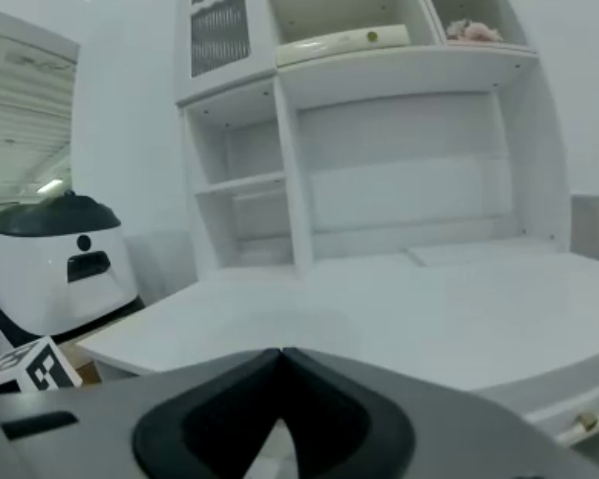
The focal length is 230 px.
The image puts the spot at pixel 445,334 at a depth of 25.4 cm.
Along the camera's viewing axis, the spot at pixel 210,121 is 65.1 cm out.
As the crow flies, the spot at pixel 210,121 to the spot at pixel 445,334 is 77.9 cm.
